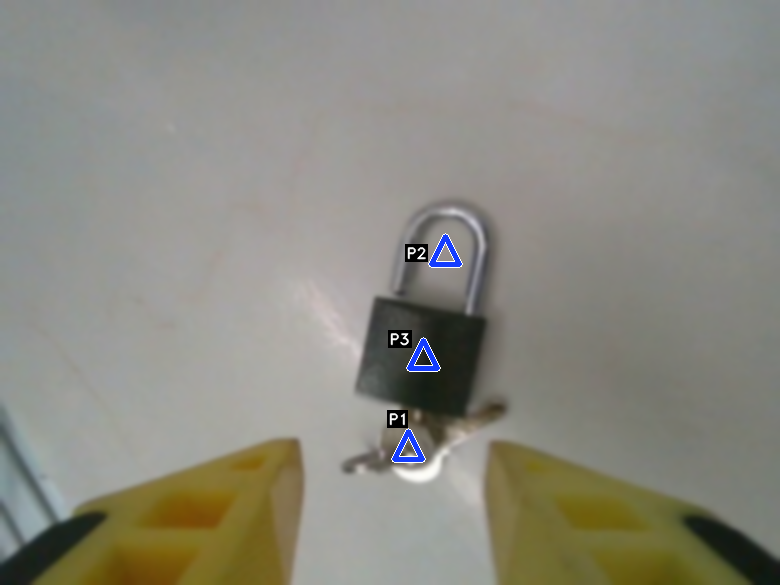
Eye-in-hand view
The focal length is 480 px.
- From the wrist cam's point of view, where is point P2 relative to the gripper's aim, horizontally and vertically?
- right by 15 mm; up by 20 mm
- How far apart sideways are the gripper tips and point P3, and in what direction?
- right by 8 mm
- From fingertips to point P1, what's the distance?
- approx. 53 mm
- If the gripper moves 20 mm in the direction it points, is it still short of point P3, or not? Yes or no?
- yes
